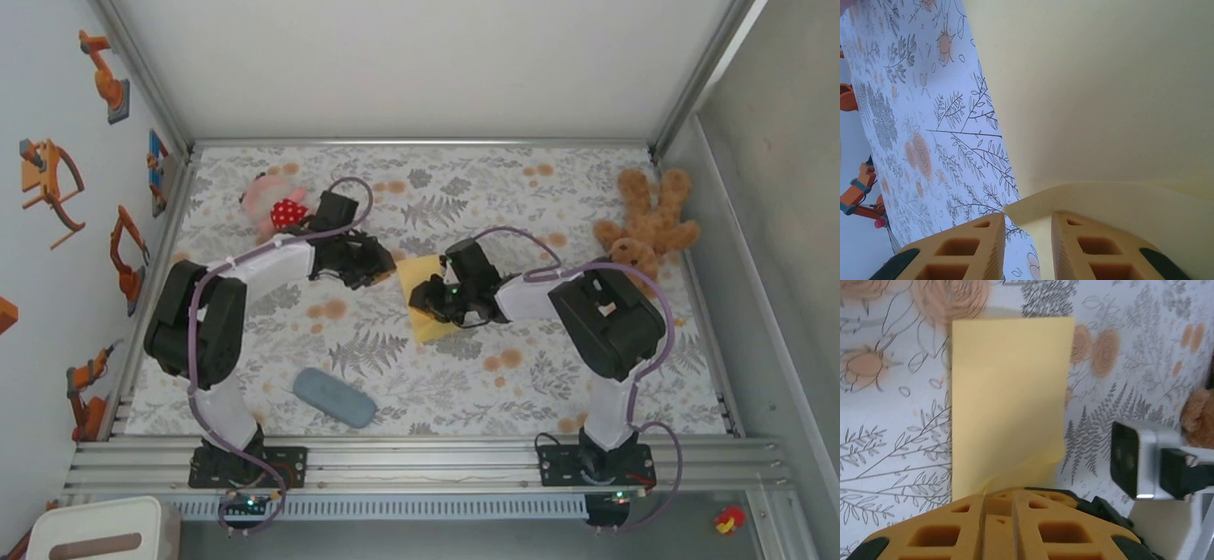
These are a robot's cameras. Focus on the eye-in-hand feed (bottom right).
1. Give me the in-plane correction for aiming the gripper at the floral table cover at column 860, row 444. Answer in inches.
left by 2.4 / up by 0.1
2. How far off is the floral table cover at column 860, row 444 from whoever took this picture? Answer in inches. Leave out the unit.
4.8
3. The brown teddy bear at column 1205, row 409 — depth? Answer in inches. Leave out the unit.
15.6
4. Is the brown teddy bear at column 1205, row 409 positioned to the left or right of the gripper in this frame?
right
